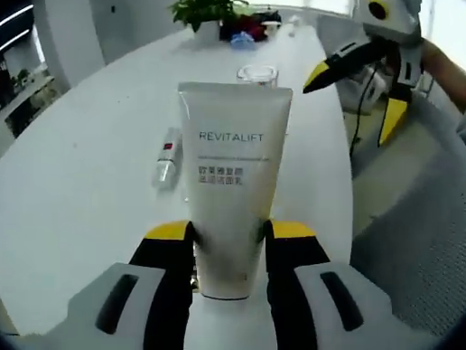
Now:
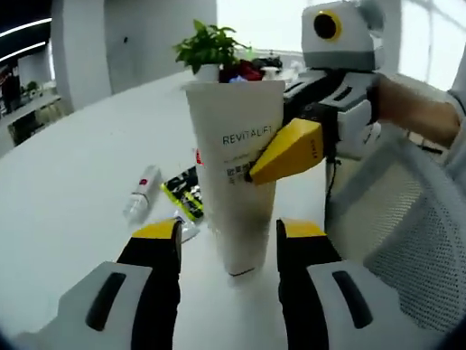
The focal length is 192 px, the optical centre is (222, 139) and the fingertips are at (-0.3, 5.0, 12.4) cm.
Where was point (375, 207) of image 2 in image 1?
[401, 158]
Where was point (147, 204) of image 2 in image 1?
[175, 170]
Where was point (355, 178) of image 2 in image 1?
[378, 133]
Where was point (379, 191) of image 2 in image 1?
[402, 146]
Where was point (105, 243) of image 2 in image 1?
[132, 219]
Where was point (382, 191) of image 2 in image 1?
[405, 146]
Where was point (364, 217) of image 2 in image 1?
[389, 171]
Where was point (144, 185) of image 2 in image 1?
[169, 150]
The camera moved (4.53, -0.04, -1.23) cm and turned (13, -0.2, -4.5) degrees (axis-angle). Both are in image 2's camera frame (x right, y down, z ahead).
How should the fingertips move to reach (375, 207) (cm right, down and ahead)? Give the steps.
In image 1: (401, 158)
Lens distortion: too large to triangulate
Depth by eye: about 18.4 cm
Right of the camera: about 20.6 cm
Down from the camera: about 9.1 cm
From the fingertips = (right, down, depth) - fingertips = (20.6, 9.1, 18.4) - (-0.3, 5.0, 12.4) = (20.9, 4.1, 6.0) cm
Between the fingers? no
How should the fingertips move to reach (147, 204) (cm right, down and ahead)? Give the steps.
In image 1: (175, 170)
Lens distortion: too large to triangulate
Depth by eye: about 29.1 cm
Right of the camera: about -12.5 cm
Down from the camera: about 10.9 cm
From the fingertips = (right, down, depth) - fingertips = (-12.5, 10.9, 29.1) - (-0.3, 5.0, 12.4) = (-12.2, 5.9, 16.7) cm
Between the fingers? no
